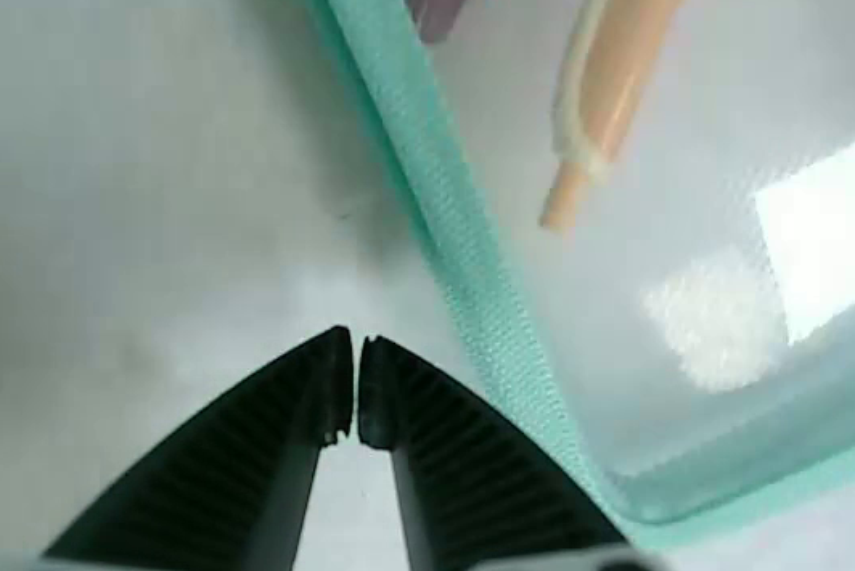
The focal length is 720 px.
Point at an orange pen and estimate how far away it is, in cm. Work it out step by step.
Position in the image: (640, 10)
Opposite edges: (575, 31), (654, 62)
Apparent span = sqrt((654 - 575)^2 + (62 - 31)^2) = 85 px
Real span: about 1.9 cm
Distance = focal length * real span / apparent span = 720 * 1.9 / 85 = 16.1 cm
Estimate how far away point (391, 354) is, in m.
0.127
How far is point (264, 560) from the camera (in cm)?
9.3
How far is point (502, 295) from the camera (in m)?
0.143
